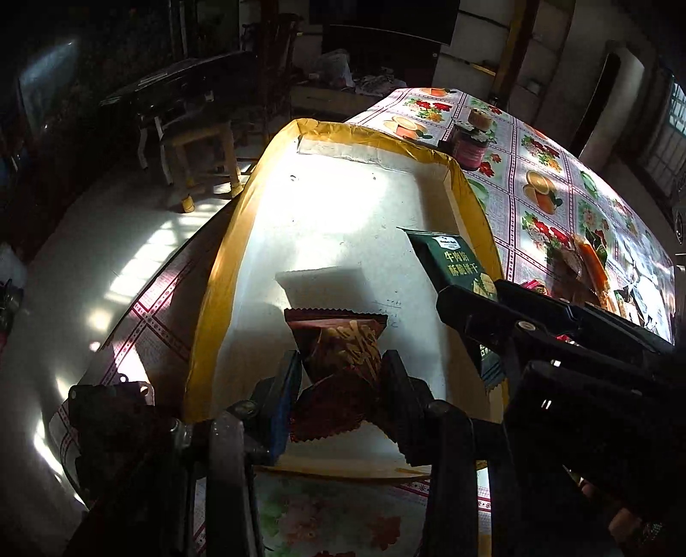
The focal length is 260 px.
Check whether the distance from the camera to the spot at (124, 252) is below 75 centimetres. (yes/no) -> no
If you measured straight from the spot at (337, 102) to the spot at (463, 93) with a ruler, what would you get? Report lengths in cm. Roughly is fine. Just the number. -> 168
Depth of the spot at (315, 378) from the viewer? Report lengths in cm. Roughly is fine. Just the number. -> 10
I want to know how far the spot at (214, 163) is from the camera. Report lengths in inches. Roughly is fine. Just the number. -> 51
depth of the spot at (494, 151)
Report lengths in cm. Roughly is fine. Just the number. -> 35
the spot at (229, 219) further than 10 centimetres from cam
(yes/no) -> yes
